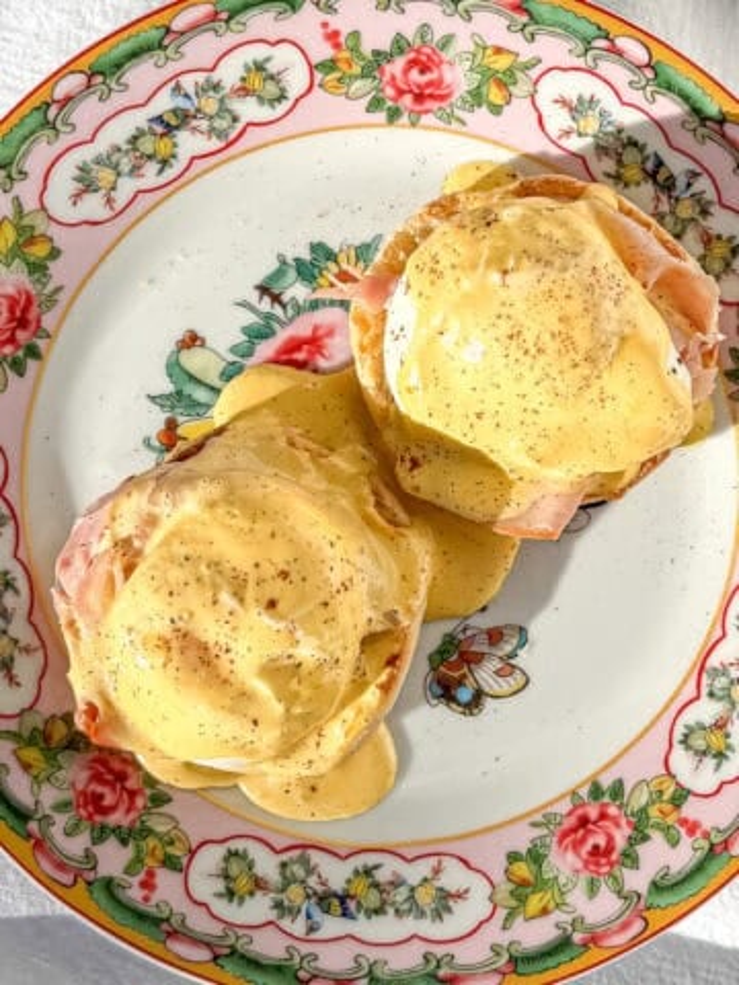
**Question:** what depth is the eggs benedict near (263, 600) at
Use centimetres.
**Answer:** The camera is 44.9 cm from the eggs benedict near (263, 600).

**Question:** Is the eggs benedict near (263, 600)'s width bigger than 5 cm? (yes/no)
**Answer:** Yes.

